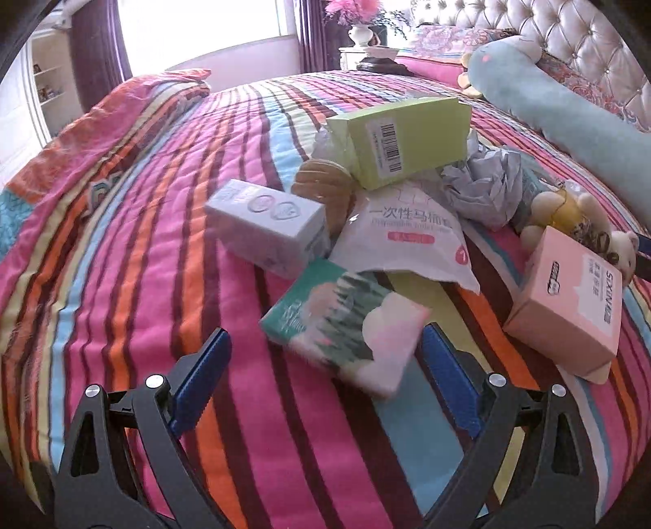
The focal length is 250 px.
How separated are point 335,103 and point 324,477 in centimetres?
56.6

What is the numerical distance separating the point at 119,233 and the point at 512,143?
2.002 feet

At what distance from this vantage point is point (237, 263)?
17.2cm

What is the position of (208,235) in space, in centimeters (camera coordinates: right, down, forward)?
(-9.8, -2.4, 19.4)

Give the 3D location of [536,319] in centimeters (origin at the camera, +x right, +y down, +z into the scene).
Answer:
(11.3, 2.9, 9.7)

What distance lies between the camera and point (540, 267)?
9.8 centimetres

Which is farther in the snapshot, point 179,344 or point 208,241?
point 208,241

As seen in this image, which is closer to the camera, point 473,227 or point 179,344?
point 179,344

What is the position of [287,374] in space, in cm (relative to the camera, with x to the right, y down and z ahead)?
(-2.0, 5.7, 12.0)

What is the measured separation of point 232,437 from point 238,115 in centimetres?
56.4

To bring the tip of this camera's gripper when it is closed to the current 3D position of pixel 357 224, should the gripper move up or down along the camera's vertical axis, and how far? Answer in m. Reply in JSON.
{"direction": "up", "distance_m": 0.060}

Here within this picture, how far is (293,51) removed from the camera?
180.2 cm

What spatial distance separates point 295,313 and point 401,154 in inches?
4.49

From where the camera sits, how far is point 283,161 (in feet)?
0.872

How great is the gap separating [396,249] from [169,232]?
0.199m

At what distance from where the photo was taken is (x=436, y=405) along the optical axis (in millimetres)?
102

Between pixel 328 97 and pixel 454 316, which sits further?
pixel 328 97

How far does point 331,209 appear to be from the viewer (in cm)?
15.4

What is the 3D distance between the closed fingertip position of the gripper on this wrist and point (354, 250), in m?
0.052

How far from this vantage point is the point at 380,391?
0.095 m

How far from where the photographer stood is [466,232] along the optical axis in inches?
6.89

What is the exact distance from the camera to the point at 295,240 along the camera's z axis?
12.4 cm

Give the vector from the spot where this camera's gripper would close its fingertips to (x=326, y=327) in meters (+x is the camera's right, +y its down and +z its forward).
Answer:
(0.000, -0.006, -0.018)

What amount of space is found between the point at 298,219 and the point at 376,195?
0.061 metres

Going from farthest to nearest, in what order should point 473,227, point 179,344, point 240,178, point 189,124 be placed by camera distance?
point 189,124 → point 240,178 → point 473,227 → point 179,344

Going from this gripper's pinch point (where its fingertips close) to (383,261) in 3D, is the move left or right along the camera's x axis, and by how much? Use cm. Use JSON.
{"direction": "right", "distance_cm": 3.4}

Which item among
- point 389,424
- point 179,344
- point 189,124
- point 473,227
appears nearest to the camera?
point 389,424
